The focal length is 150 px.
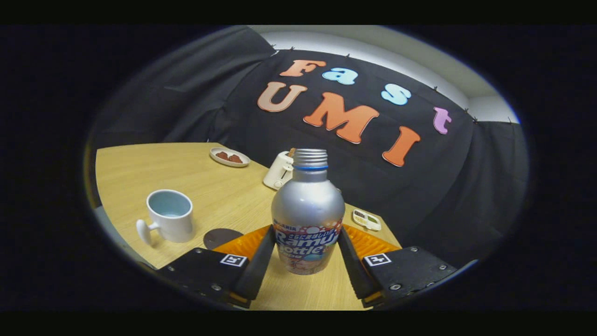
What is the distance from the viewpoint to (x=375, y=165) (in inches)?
29.85

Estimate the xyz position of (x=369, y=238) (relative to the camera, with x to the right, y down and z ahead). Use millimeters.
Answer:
(57, 67, 108)

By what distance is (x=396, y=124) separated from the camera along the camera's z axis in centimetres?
69.7

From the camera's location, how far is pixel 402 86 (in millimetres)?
642

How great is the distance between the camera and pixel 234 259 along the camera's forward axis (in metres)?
0.069

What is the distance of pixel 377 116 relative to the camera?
2.379 feet

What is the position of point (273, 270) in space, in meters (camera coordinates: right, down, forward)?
(-0.053, 0.205, 0.204)

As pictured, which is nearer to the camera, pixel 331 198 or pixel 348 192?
pixel 331 198

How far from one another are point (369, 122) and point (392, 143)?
7.42 inches

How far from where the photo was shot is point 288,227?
0.110 meters

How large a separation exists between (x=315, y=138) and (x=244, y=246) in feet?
2.630

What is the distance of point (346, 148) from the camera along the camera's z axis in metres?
0.799

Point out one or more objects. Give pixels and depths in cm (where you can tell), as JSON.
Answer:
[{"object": "bottle", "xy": [307, 210], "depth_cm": 10.6}, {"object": "small plate", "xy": [229, 156]}, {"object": "white toaster", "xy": [279, 171]}, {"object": "dark round coaster", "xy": [220, 237]}, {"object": "little tray", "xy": [367, 219]}, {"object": "white cup", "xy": [169, 216]}]

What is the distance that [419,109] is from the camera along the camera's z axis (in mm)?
630

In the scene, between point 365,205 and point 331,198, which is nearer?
point 331,198

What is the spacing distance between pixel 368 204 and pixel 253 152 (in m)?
0.807

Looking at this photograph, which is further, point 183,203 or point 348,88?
point 348,88

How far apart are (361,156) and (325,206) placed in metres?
0.745
